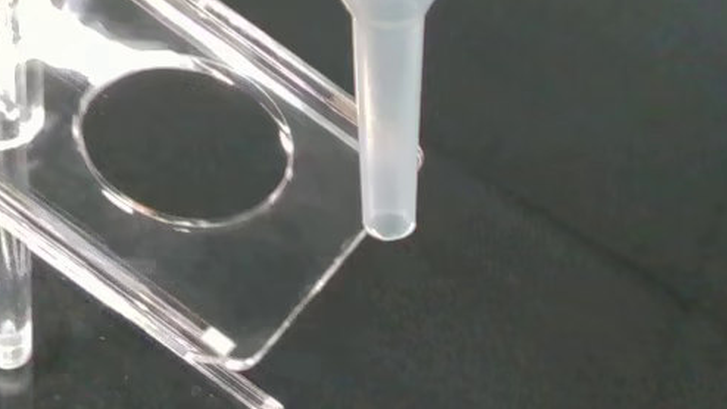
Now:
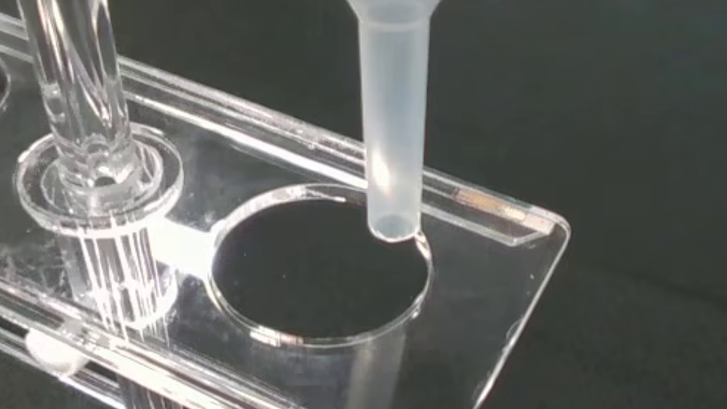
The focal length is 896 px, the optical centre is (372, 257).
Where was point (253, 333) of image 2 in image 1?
[111, 196]
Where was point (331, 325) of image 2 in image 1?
[186, 204]
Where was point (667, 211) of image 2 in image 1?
[537, 124]
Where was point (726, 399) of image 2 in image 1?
[537, 308]
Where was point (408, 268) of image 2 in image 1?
[270, 163]
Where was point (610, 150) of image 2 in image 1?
[502, 52]
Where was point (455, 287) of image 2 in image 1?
[309, 191]
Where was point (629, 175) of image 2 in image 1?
[512, 81]
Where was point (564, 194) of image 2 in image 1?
[448, 86]
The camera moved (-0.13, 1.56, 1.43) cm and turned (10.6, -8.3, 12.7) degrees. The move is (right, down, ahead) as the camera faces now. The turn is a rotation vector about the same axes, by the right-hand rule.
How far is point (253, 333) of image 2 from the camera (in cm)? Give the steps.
Match in image 1: (111, 196)
Lens distortion: small
Without the rotation = (111, 196) rotated by (-10.6, 8.3, -12.7) degrees = (256, 404)
Parallax in y = 404 - 333 = 71 px
Pixels from centre = 404 - 257 = 147 px
Depth = (focal length * move down - pixels from centre * move ahead) / parallax = (896 * 1.56 - 147 * 1.43) / 71 = (1397.76 - 210.21) / 71 = 1187.55 / 71 = 16.7 cm
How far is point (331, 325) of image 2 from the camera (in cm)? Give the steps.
Match in image 1: (186, 204)
Lens distortion: small
Without the rotation = (186, 204) rotated by (-10.6, 8.3, -12.7) degrees = (328, 396)
Parallax in y = 396 - 325 = 71 px
Pixels from centre = 396 - 257 = 139 px
Depth = (focal length * move down - pixels from centre * move ahead) / parallax = (896 * 1.56 - 139 * 1.43) / 71 = (1397.76 - 198.77) / 71 = 1198.99 / 71 = 16.9 cm
